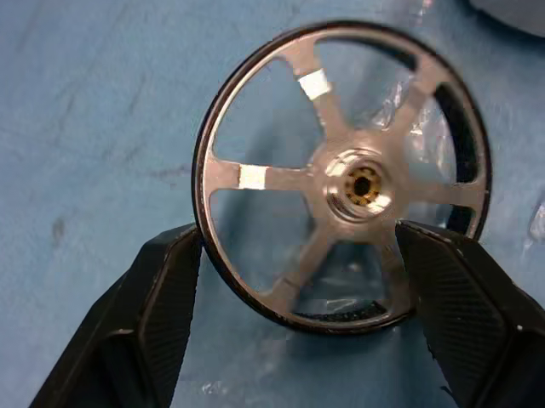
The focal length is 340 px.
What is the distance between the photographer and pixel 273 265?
0.120 m

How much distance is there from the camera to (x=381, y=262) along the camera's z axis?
3.99 inches

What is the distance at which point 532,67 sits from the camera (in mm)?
125

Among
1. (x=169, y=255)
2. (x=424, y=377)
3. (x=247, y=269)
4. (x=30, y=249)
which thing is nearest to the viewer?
(x=169, y=255)

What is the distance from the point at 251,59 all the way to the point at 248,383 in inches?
3.93

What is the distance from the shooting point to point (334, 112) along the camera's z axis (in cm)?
9.2

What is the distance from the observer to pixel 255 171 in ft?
0.289

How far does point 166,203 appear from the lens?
0.448 ft

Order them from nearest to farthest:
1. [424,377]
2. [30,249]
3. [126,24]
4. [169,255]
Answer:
[169,255] → [424,377] → [30,249] → [126,24]

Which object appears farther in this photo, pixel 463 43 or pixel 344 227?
pixel 463 43

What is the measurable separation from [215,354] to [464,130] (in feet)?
0.344

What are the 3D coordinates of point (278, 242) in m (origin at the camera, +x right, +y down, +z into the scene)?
(0.002, 0.013, 0.122)

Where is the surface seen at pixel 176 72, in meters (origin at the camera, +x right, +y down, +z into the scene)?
(-0.045, -0.063, 0.158)

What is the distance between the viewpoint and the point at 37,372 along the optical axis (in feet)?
0.409

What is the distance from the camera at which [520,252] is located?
10.6cm

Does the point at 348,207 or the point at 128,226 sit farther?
the point at 128,226

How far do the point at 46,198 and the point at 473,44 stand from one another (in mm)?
192

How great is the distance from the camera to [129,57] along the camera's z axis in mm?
167

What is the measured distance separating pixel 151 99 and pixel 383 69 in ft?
0.340

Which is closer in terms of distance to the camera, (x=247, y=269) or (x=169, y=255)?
(x=169, y=255)

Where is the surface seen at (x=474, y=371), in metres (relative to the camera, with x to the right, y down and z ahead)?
(0.041, 0.034, 0.067)

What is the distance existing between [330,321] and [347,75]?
0.098 metres
